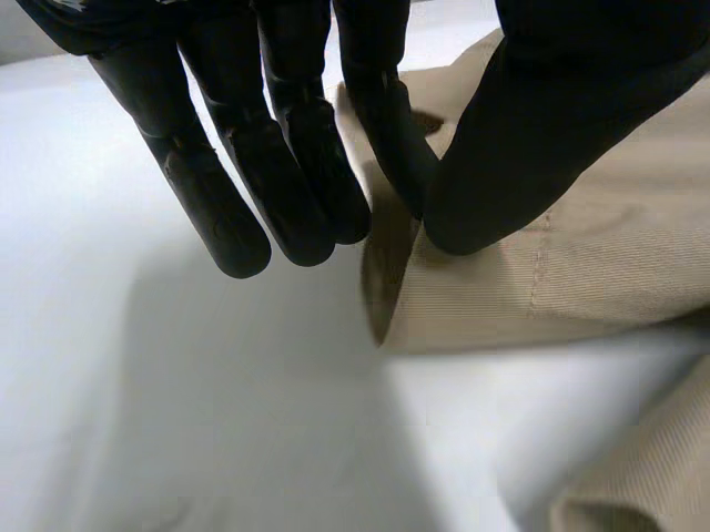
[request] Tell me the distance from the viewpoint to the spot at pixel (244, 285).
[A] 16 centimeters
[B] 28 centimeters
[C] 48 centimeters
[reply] [A] 16 centimeters
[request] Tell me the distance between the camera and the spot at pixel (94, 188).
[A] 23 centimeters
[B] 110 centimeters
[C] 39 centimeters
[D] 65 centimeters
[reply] [A] 23 centimeters
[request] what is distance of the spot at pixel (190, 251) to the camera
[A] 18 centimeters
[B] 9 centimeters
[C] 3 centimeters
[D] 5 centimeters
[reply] [A] 18 centimeters
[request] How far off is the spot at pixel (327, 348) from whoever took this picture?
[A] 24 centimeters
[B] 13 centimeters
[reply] [B] 13 centimeters
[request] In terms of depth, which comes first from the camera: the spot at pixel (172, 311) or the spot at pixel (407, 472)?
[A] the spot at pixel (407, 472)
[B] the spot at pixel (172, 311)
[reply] [A] the spot at pixel (407, 472)
